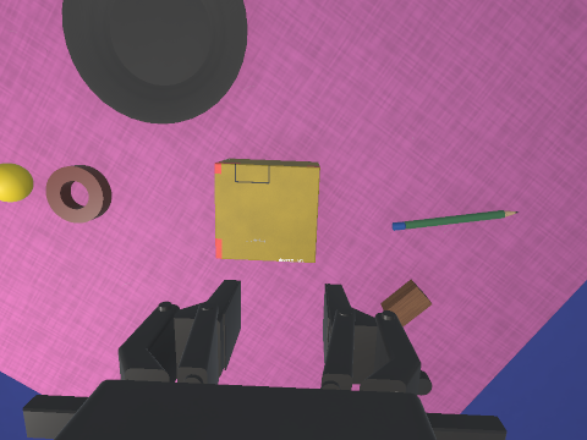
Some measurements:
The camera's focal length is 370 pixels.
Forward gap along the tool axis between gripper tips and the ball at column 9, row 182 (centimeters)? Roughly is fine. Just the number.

23

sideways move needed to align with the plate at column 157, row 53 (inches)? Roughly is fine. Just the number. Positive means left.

+6

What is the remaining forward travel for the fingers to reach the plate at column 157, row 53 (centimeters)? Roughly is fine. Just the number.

26

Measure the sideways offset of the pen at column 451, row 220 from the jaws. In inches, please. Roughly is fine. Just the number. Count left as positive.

-7

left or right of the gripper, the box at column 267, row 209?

left

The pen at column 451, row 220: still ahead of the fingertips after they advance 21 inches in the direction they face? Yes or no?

No.

